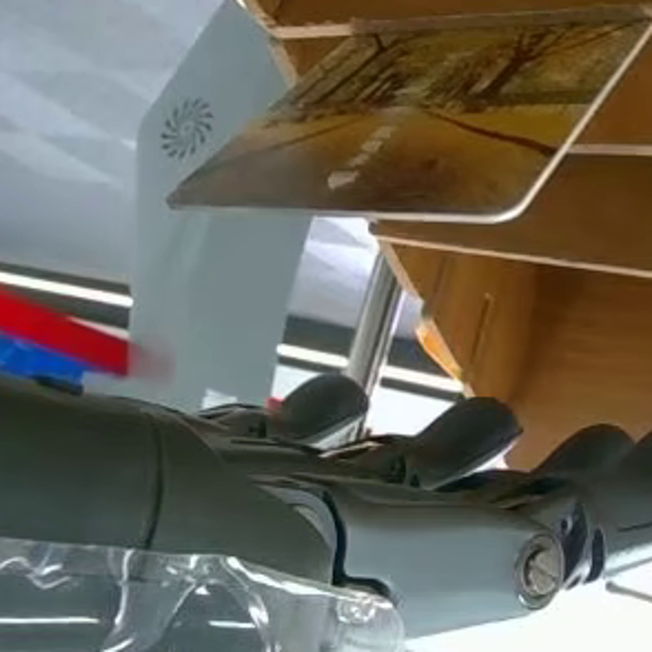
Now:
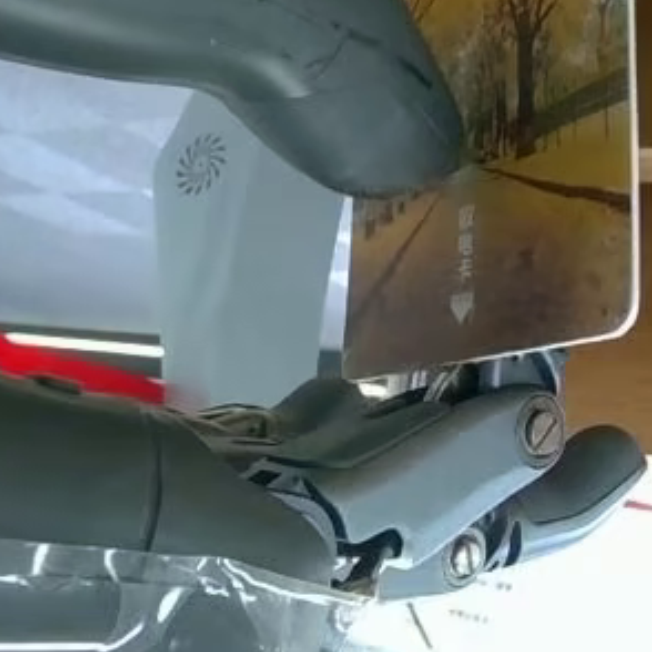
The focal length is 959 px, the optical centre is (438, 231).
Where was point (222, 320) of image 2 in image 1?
[198, 285]
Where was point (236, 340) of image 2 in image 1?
[209, 306]
